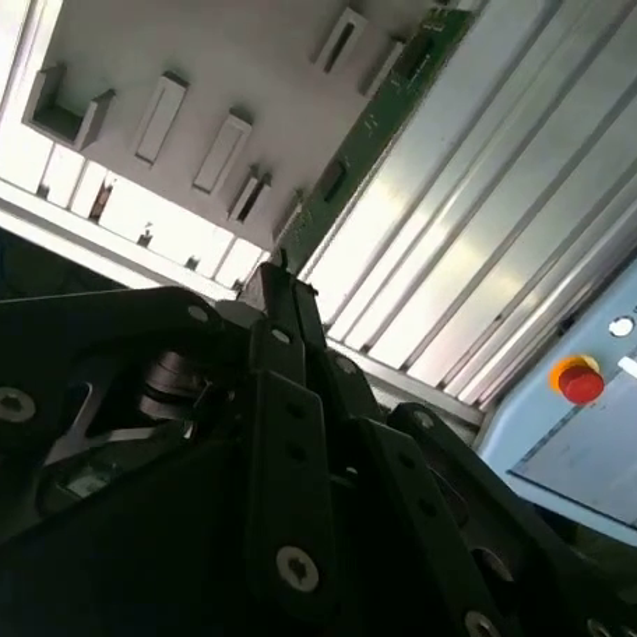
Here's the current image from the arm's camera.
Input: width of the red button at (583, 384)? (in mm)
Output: 30 millimeters, roughly.
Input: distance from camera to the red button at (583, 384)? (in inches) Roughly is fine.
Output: I'd say 16 inches.
